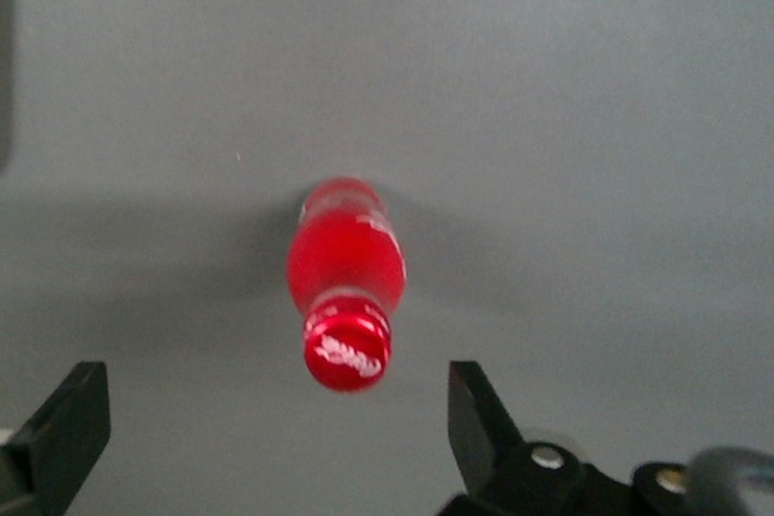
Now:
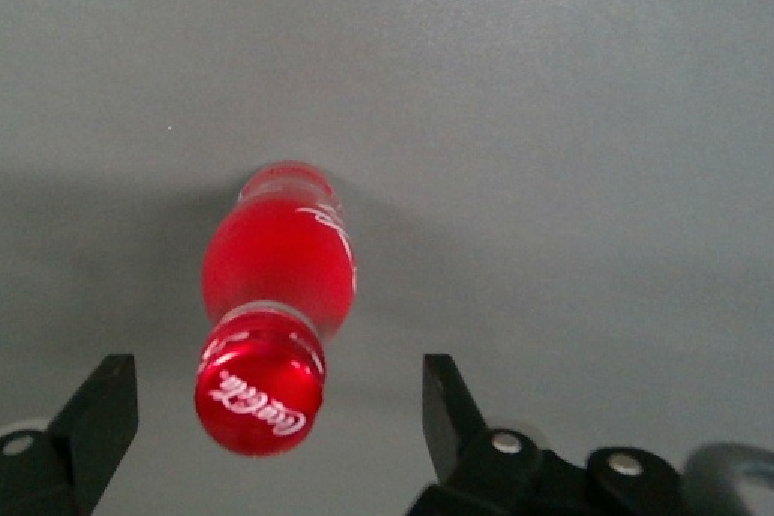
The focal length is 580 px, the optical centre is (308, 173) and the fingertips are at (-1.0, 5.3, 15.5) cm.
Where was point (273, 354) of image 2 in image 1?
[354, 322]
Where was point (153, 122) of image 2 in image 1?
[223, 153]
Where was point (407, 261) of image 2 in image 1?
[446, 252]
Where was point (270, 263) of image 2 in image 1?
[341, 259]
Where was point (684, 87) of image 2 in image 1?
[676, 84]
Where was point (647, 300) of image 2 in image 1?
[660, 270]
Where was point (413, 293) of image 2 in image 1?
[453, 278]
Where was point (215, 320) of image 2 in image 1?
[304, 307]
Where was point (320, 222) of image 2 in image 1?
[373, 226]
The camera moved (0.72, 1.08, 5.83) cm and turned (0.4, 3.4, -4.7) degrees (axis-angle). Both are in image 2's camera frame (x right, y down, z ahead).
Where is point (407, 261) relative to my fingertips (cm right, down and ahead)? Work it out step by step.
Same point in image 1: (446, 252)
Lens distortion: small
With the camera's turn undone = (446, 252) rotated by (-0.4, -3.4, 4.7) degrees = (403, 265)
Parallax in x = 403 - 407 = -4 px, too small to triangulate
Depth by eye ≈ 30.7 cm
Right of the camera = (x - centre x) * depth / focal length = (407 - 308) * 30.7 / 580 = 5.2 cm
Down from the camera = (y - centre y) * depth / focal length = (261 - 173) * 30.7 / 580 = 4.7 cm
Offset = (right, down, depth) - fingertips = (5.2, 4.7, 30.7) - (-1.0, 5.3, 15.5) = (6.2, -0.6, 15.2) cm
Would closing now pinch that exact spot? no
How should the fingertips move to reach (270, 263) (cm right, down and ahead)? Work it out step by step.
Same point in image 1: (341, 259)
Lens distortion: small
With the camera's turn undone = (341, 259) rotated by (-0.4, -3.4, 4.7) degrees = (299, 264)
Parallax in x = 299 - 270 = 29 px
Pixels from centre = 299 - 308 = -9 px
Depth = (focal length * move right - pixels from centre * move ahead) / parallax = (580 * 0.72 - (-9) * 5.83) / 29 = (417.6 - (-52.47)) / 29 = 470.07 / 29 = 16.2 cm
Right of the camera = (x - centre x) * depth / focal length = (270 - 308) * 16.2 / 580 = -1.1 cm
Down from the camera = (y - centre y) * depth / focal length = (263 - 173) * 16.2 / 580 = 2.5 cm
Offset = (right, down, depth) - fingertips = (-1.1, 2.5, 16.2) - (-1.0, 5.3, 15.5) = (-0.1, -2.8, 0.7) cm
Would closing now pinch that exact spot? no
